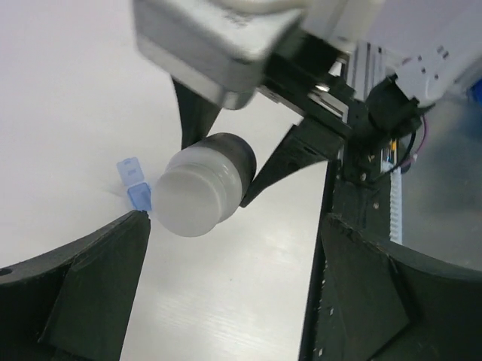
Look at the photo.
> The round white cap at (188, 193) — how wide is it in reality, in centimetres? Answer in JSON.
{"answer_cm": 3.9}
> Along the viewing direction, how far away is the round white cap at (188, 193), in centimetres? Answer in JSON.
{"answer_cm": 15.2}
